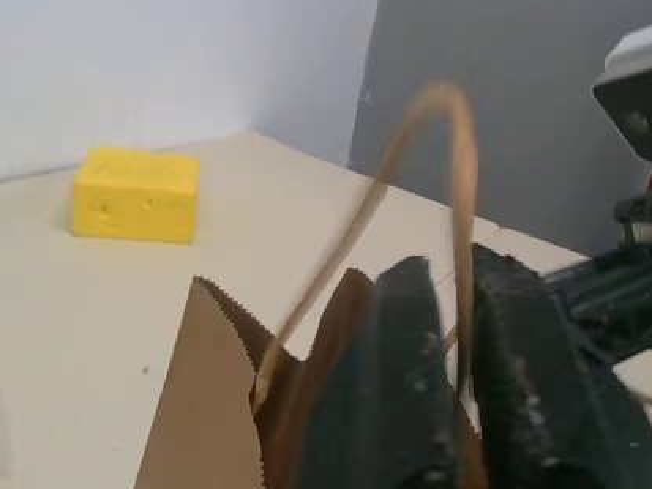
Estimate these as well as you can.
Prompt: Give me the width of the yellow block at x=130, y=193, please. Measure in centimeters.
Response: approx. 9.3 centimetres

Prompt: please estimate depth for the yellow block at x=130, y=193
Measure in centimeters.
Response: approx. 50.0 centimetres

